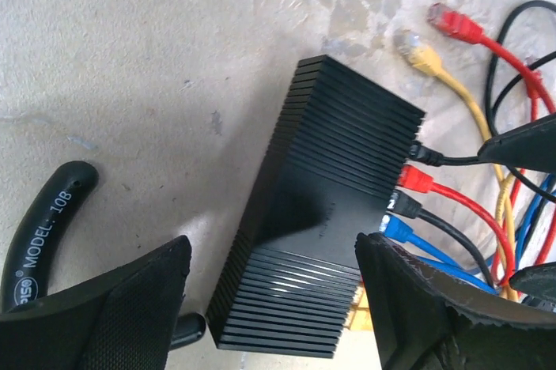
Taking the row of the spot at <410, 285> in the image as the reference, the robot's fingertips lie above it.
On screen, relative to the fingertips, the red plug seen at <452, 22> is higher.
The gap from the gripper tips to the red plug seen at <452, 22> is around 18.1 centimetres.
